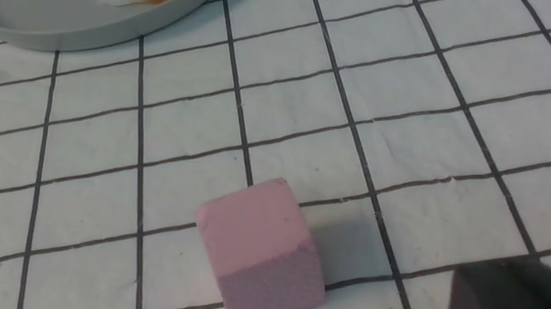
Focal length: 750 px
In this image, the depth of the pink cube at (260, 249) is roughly 24.8 cm.
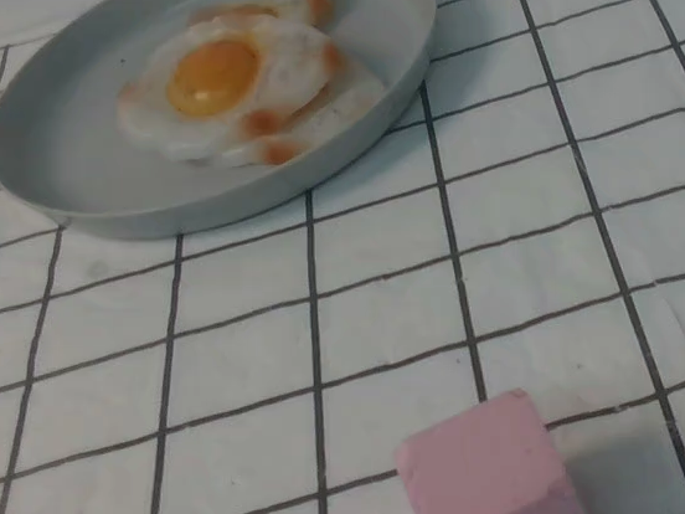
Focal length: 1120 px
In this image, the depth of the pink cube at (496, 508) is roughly 24.2 cm.
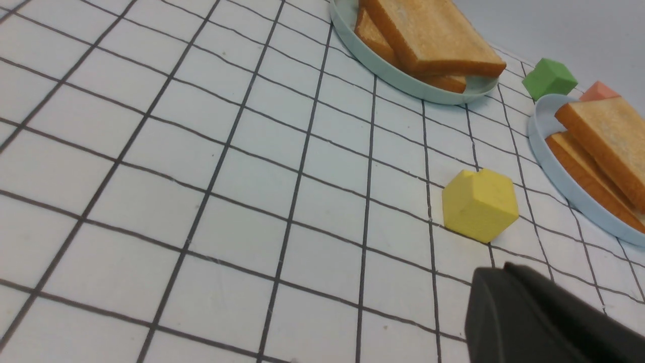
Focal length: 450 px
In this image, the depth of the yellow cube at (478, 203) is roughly 28.9 cm.
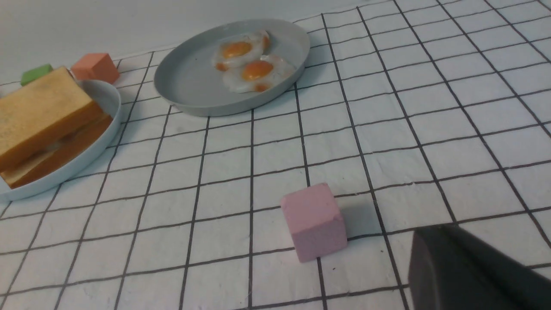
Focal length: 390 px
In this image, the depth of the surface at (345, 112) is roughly 37.4 cm.
